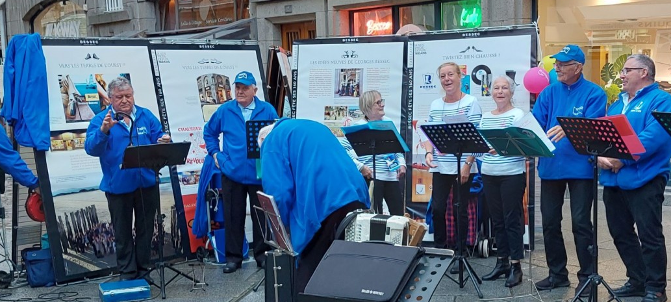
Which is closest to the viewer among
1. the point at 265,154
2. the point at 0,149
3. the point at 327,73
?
the point at 265,154

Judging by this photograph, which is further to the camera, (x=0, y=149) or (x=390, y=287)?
(x=0, y=149)

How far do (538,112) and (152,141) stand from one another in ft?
11.4

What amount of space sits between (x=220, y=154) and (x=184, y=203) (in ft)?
3.06

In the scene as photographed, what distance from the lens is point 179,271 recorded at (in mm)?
7566

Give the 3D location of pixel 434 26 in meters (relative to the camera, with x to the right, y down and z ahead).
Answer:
(1.57, -1.96, 12.88)

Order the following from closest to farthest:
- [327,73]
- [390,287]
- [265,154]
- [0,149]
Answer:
[390,287], [265,154], [0,149], [327,73]

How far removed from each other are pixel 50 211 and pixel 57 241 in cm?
29

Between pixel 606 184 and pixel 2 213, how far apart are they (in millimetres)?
5702

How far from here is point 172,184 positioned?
8.30 meters

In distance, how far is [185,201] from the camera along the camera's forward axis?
8592mm

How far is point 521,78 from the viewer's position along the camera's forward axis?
7.82 m

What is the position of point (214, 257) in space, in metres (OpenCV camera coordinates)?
(-1.27, 1.12, 8.67)

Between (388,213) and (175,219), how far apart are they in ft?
7.28

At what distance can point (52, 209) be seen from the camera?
25.3 ft

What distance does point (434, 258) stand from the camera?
364 cm

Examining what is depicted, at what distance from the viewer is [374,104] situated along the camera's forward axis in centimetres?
701

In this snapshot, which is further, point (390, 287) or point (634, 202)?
point (634, 202)

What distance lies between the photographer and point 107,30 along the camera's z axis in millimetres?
20180

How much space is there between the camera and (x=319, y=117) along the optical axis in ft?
29.9

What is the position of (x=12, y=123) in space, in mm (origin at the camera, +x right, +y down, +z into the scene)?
(-2955, -246, 7752)

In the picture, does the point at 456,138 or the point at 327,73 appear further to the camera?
the point at 327,73

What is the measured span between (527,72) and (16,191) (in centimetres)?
496
